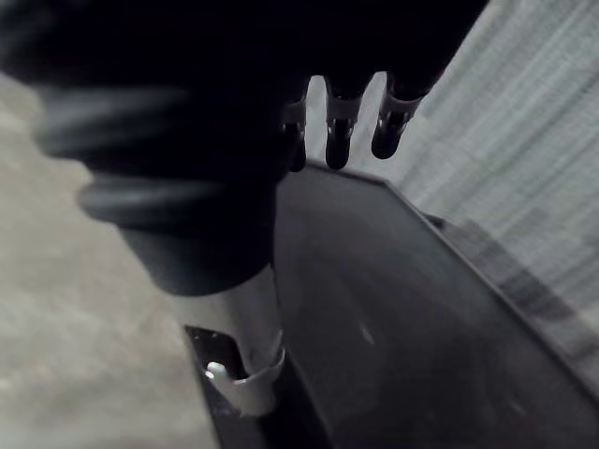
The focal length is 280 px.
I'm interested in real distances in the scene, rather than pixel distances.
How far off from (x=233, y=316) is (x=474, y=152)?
2.361ft

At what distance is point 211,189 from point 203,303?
30 mm

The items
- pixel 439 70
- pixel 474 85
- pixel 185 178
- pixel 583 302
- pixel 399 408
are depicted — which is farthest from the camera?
pixel 474 85

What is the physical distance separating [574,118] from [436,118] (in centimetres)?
24.7

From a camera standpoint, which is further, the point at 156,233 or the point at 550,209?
the point at 550,209

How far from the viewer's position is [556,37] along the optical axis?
0.527 meters

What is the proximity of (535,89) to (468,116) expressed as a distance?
120 millimetres

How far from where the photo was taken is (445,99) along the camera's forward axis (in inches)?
25.95

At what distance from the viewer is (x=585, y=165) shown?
0.505 meters

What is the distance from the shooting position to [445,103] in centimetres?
65.8

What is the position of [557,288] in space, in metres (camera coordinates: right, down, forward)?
(0.498, 0.100, 0.524)

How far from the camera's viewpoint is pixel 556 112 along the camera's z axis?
0.531 meters

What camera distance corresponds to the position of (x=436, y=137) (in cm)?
67.2

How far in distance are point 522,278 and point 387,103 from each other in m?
0.599

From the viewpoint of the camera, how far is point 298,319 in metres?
0.156

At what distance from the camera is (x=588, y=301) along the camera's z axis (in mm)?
494

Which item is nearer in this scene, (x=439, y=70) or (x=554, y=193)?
(x=439, y=70)

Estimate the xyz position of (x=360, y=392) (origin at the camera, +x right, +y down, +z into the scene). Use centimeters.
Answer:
(3.3, 7.5, 13.5)

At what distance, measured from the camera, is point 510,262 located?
0.575 meters

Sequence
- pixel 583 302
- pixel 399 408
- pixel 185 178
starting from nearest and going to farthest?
pixel 185 178 → pixel 399 408 → pixel 583 302

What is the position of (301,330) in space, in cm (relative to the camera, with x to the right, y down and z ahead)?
(0.6, 5.0, 14.9)

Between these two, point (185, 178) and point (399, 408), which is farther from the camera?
point (399, 408)
